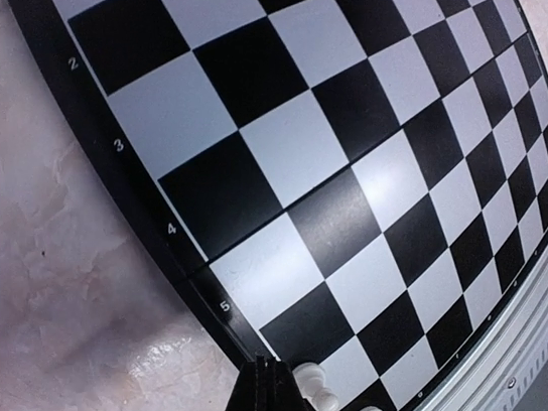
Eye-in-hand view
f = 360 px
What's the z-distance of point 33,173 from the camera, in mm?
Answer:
106
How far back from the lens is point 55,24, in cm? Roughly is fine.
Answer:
9
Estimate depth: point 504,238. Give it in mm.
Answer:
179
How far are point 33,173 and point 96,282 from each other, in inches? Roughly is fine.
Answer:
2
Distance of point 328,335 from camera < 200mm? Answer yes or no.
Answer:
yes
